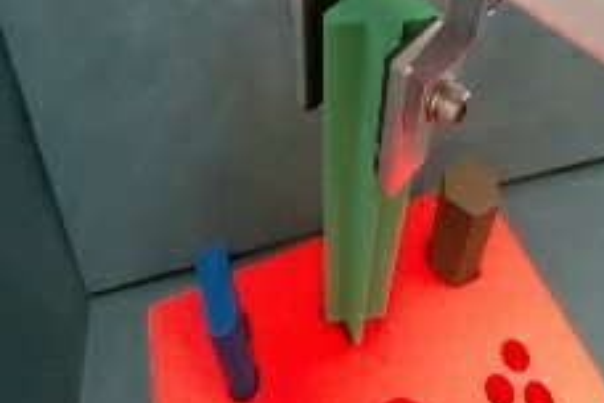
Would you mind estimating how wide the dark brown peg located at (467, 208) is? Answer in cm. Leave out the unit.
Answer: 2.9
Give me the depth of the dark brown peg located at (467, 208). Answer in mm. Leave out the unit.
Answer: 218
